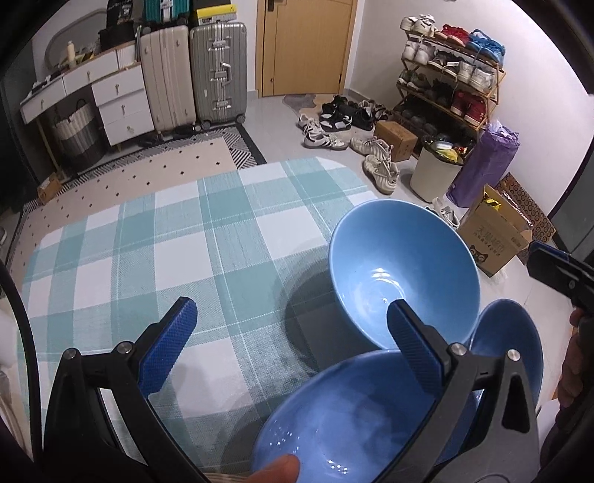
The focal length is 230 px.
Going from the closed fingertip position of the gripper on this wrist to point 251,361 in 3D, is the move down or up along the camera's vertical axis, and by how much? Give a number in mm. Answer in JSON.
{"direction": "down", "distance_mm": 110}

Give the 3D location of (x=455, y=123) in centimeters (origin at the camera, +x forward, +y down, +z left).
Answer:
(131.3, -86.7, -132.2)

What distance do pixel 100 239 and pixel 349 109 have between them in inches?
83.93

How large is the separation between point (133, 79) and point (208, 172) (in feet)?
3.22

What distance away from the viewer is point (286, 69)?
2097 mm

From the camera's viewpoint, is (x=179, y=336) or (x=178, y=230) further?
(x=178, y=230)

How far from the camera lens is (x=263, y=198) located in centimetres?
38.2

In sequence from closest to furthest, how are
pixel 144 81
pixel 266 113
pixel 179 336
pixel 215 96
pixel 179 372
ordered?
pixel 179 336
pixel 179 372
pixel 144 81
pixel 215 96
pixel 266 113

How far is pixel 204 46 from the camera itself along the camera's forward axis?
110.3 centimetres

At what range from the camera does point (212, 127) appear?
167.6cm

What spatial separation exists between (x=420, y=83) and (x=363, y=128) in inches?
27.71

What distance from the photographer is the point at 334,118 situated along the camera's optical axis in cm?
177.9

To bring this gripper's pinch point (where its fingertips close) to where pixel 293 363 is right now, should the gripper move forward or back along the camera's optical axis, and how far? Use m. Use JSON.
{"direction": "forward", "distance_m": 0.093}

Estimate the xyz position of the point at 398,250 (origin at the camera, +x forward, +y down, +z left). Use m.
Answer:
(0.275, 0.026, -0.142)

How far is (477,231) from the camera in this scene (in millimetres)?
948

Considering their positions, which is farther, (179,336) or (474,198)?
(474,198)

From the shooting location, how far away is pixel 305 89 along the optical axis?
240.4cm

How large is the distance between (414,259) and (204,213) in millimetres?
324

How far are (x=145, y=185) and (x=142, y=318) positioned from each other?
1.22 meters

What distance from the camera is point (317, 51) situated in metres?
2.03

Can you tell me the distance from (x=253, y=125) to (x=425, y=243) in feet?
5.88

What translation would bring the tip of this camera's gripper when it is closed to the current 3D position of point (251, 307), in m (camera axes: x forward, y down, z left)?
(0.133, 0.058, 0.048)

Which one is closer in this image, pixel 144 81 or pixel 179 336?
pixel 179 336

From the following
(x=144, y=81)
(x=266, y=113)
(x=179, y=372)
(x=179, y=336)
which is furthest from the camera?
(x=266, y=113)

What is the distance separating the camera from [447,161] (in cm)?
107.7

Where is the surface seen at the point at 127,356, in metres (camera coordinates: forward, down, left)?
(0.054, 0.043, 0.056)

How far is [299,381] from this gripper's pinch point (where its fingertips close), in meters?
0.15
